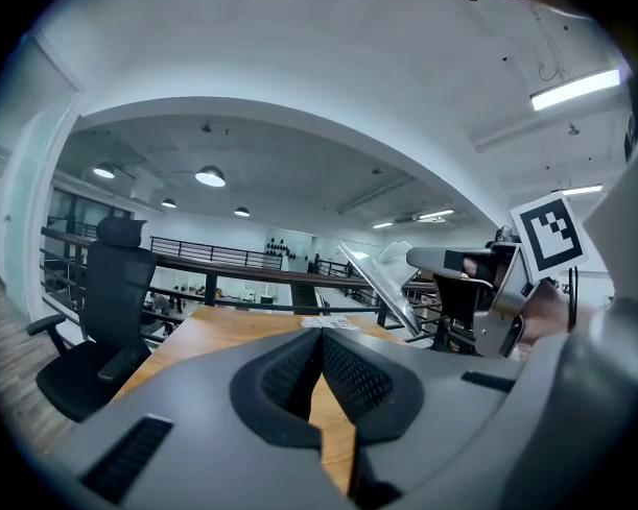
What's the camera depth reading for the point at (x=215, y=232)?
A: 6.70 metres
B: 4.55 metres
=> A
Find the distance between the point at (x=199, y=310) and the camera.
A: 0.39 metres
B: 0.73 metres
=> B
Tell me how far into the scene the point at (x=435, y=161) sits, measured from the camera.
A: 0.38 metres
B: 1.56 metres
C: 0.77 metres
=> B
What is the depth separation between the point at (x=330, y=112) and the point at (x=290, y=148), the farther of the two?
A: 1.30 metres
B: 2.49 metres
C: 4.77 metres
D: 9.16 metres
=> B
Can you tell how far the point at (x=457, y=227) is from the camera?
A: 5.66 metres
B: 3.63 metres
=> A
